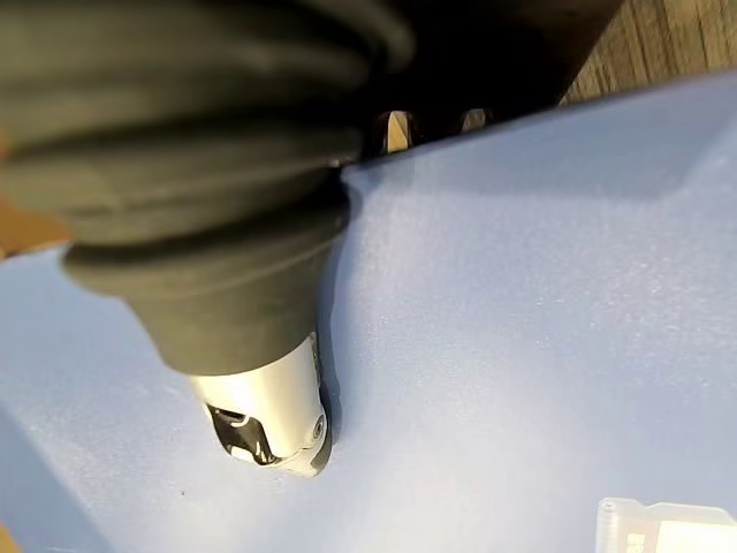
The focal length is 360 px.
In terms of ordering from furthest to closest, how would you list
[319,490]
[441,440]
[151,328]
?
[319,490]
[441,440]
[151,328]

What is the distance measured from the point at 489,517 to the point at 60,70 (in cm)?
18.9

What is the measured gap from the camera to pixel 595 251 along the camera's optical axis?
7.8 cm

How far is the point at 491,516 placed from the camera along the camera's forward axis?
146 millimetres

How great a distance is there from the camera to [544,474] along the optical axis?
4.42 inches

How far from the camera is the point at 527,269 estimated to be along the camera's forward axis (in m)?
0.085

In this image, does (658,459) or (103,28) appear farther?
(658,459)

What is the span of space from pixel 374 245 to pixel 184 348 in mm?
61

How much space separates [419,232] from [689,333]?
66 millimetres

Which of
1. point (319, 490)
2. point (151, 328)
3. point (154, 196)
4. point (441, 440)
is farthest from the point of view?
point (319, 490)

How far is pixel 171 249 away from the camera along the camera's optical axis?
0.069 m

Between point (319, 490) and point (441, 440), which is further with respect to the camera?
point (319, 490)

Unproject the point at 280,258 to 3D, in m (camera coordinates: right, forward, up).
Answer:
(-0.015, 0.076, 0.007)

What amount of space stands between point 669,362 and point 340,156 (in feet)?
0.284

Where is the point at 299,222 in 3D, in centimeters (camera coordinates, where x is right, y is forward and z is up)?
(-1.1, 7.6, 1.5)

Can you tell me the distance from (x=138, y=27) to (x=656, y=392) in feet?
0.439

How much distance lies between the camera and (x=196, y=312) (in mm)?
80

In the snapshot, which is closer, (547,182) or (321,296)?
(547,182)

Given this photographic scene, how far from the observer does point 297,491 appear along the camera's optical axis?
0.166 metres

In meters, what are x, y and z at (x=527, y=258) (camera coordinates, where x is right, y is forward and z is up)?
(0.041, 0.084, 0.008)

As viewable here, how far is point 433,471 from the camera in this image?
136 millimetres

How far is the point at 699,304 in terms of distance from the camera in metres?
0.075
